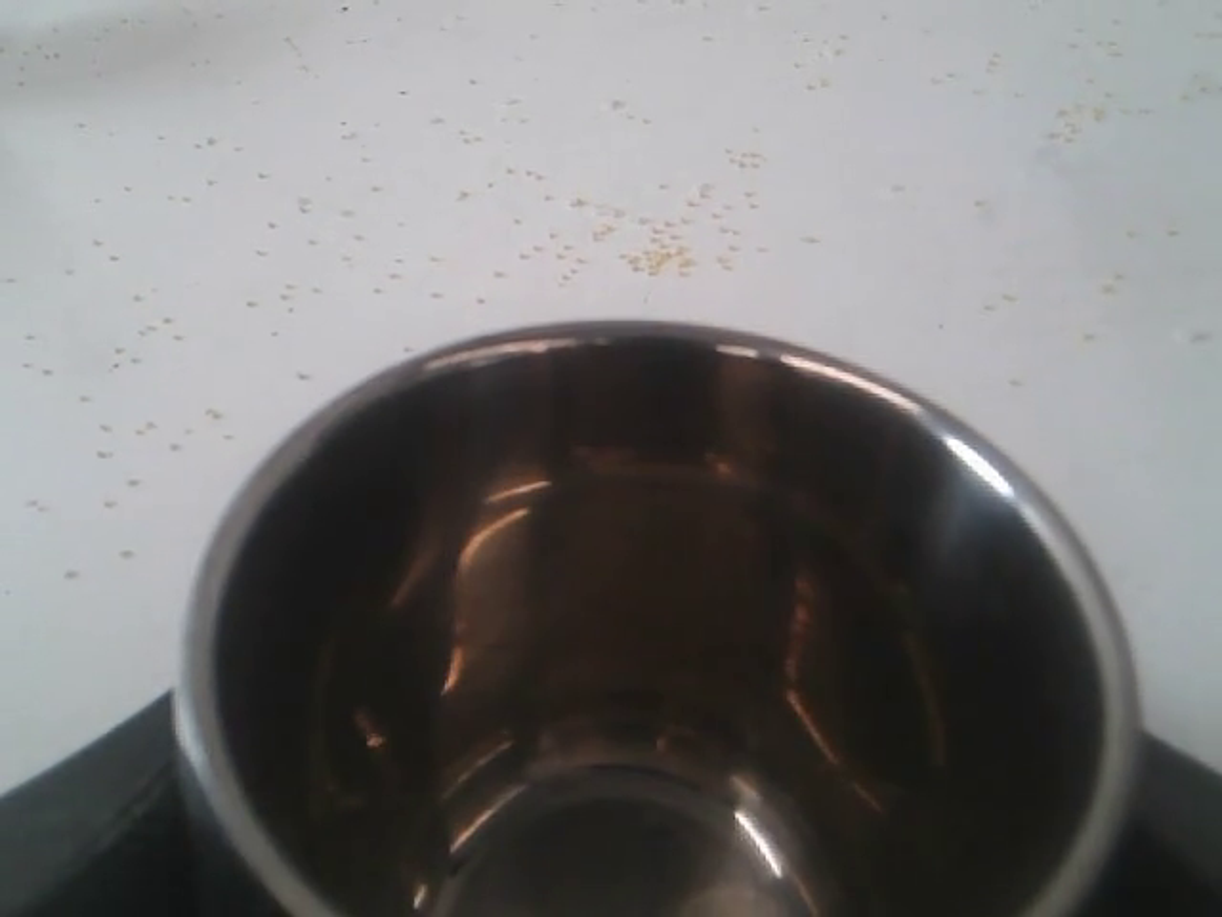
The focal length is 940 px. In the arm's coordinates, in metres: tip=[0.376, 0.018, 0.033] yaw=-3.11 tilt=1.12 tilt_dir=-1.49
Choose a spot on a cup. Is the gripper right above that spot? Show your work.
Cup: at (652, 631)
Going straight down, the gripper lands at: (626, 701)
Gap right in the image ≈ 0.004 m
Gap up in the image ≈ 0.006 m
Image right, in the arm's axes = (cos(yaw), sin(yaw)) = (cos(-3.11), sin(-3.11)) = (-1.000, -0.032)
Image up, in the arm's axes = (-sin(yaw), cos(yaw)) = (0.032, -1.000)
Move = gap right × image right + gap up × image up = 0.004 × (-1.000, -0.032) + 0.006 × (0.032, -1.000) = (-0.004, -0.006) m
Target = tip + move = (0.376, 0.018) + (-0.004, -0.006) = (0.372, 0.012) m
Distance to move = √((-0.004)² + (-0.006)²) = 0.007 m
Lined up (within 0.02 m)? 0.007 < 0.02, so yes
